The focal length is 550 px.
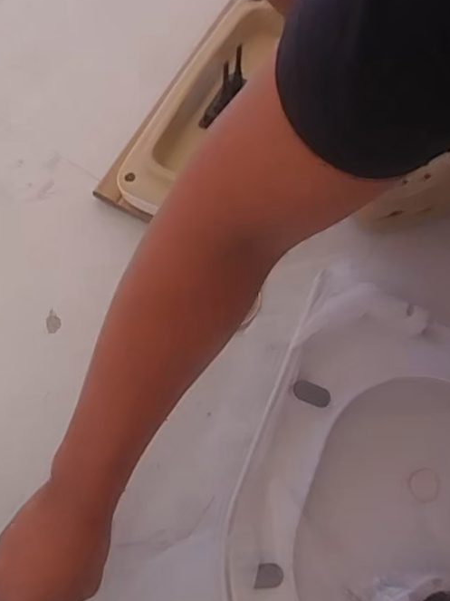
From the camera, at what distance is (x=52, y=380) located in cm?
56.3

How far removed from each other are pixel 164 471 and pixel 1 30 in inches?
23.74

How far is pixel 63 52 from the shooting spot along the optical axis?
0.747 m

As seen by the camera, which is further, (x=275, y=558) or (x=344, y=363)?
(x=344, y=363)

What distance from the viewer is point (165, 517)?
517 millimetres

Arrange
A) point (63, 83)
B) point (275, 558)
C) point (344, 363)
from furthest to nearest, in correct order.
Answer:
1. point (63, 83)
2. point (344, 363)
3. point (275, 558)

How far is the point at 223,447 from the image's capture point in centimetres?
54.6

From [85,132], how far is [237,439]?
1.364ft

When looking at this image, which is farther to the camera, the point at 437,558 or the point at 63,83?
the point at 63,83

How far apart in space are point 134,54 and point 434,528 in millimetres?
676

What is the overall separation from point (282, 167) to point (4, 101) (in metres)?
0.555

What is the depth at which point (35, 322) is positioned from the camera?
59.0 centimetres

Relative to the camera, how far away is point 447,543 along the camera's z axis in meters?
0.505

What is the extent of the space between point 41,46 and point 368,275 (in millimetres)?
515

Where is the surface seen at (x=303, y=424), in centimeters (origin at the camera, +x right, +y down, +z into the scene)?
(7.6, 12.2, 52.7)

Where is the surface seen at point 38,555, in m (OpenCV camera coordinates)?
(-0.134, 0.184, 0.381)

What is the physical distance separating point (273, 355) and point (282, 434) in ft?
0.312

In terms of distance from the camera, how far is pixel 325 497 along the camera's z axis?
532 millimetres

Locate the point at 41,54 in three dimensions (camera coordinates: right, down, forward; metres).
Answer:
(-0.240, -0.316, 0.738)

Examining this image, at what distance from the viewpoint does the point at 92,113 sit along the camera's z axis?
0.707m

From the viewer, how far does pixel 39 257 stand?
62.0 cm

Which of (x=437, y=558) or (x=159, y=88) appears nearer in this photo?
(x=437, y=558)

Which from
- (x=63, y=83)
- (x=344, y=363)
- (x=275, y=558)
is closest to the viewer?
(x=275, y=558)
